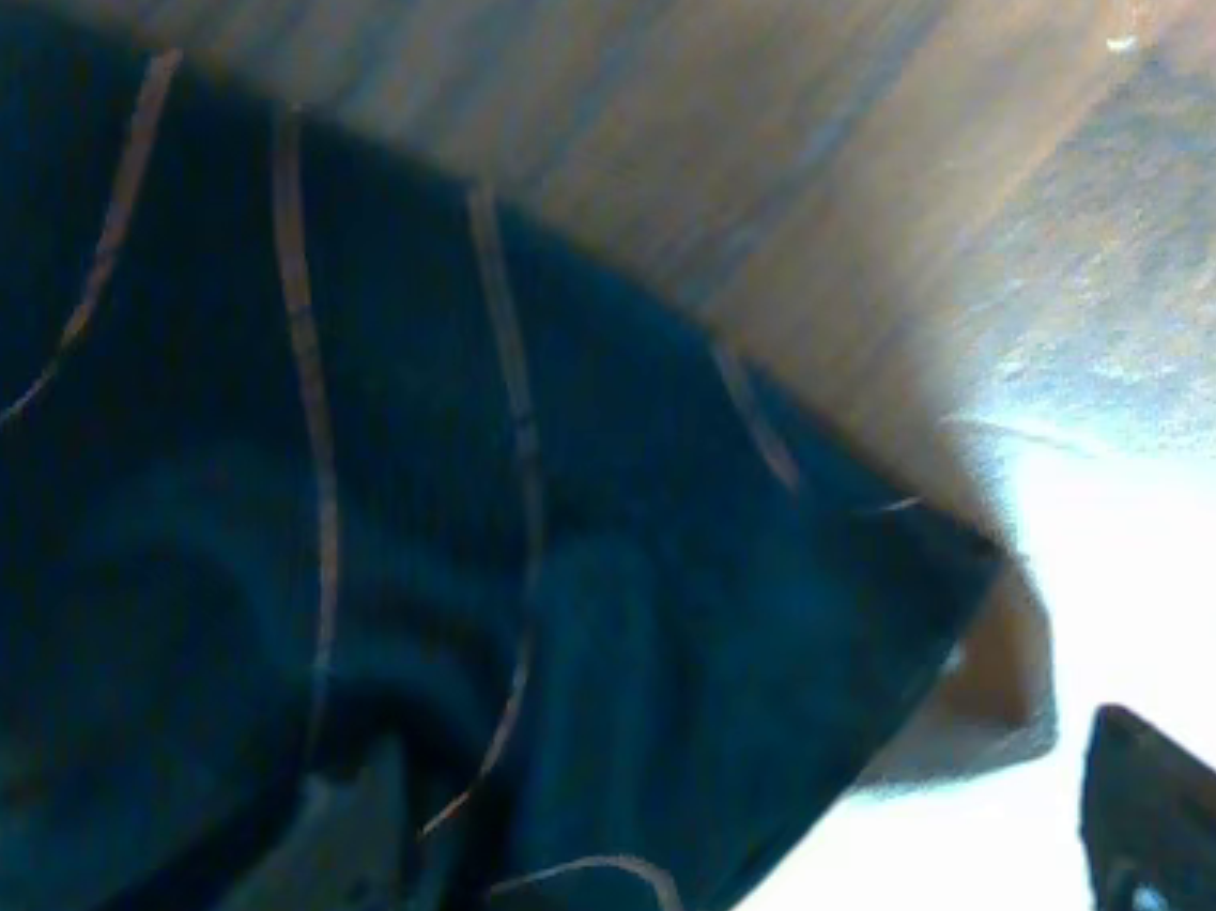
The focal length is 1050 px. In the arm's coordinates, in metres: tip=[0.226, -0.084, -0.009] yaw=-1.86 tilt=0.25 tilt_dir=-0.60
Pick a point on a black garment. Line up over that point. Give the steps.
Black garment: at (36, 578)
Spot straight below the gripper: (732, 772)
Error right in the image ≈ -0.060 m
Error up in the image ≈ 0.021 m
Image right, in the arm's axes = (cos(yaw), sin(yaw)) = (cos(-1.86), sin(-1.86)) = (-0.285, -0.958)
Image up, in the arm's axes = (-sin(yaw), cos(yaw)) = (0.958, -0.285)
Move = error right × image right + error up × image up = -0.060 × (-0.285, -0.958) + 0.021 × (0.958, -0.285) = (0.037, 0.051) m
Goal = tip + move = (0.226, -0.084) + (0.037, 0.051) = (0.263, -0.033) m
Length of the move = √(0.037² + 0.051²) = 0.063 m
Already lined up (within 0.02 m)? 0.063 ≥ 0.02, so no
